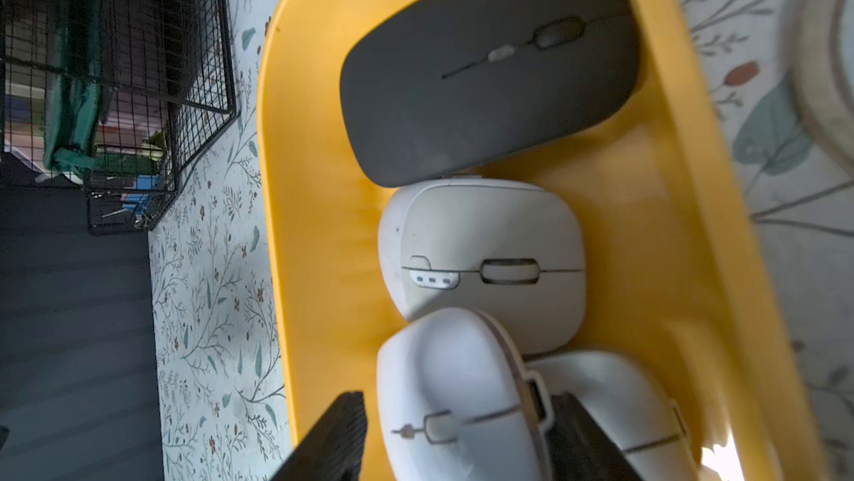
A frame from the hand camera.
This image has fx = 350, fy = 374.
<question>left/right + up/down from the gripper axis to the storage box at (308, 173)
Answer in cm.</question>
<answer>It's 7.6 centimetres left and 2.4 centimetres up in the gripper's frame.</answer>
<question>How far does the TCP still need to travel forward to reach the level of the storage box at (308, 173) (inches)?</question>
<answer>About 4.0 inches along the axis.</answer>
